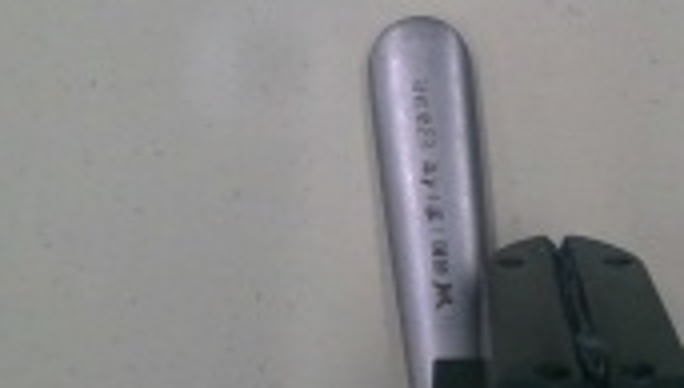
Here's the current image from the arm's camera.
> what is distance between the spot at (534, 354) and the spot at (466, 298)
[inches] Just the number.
0.8
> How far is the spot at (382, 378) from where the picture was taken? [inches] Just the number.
4.5
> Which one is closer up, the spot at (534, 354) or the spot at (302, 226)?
spot at (534, 354)
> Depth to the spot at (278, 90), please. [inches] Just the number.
4.8
